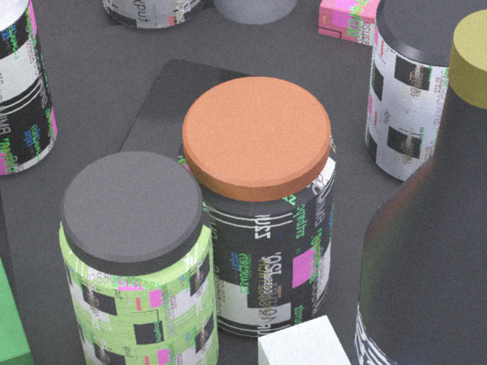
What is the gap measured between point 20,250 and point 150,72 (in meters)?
0.160

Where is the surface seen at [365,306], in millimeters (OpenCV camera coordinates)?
(49, 50, 503)

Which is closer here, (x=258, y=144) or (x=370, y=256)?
(x=370, y=256)

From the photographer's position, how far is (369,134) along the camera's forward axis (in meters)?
0.755

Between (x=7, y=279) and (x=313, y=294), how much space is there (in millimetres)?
168

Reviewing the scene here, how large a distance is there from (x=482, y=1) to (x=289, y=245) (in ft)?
0.615

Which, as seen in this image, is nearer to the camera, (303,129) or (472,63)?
(472,63)

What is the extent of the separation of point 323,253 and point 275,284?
0.105ft

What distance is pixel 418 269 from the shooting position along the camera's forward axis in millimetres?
464

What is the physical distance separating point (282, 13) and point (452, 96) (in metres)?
0.441

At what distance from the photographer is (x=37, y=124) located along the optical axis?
0.746 meters

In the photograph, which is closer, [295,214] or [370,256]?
[370,256]

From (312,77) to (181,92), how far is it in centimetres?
8.7

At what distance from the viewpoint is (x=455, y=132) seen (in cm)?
42.5

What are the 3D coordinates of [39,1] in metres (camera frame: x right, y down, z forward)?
(-0.141, -0.125, 0.866)

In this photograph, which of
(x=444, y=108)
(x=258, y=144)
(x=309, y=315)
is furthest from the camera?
(x=309, y=315)

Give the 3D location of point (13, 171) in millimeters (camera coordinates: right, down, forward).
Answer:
(-140, -7, 759)

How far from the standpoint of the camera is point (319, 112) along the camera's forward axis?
24.14 inches

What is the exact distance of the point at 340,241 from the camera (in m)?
0.729

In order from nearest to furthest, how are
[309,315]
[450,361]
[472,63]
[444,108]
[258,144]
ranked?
[472,63] < [444,108] < [450,361] < [258,144] < [309,315]

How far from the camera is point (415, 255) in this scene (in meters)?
0.463

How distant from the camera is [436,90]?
0.685m

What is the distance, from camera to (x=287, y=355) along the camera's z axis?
635 millimetres
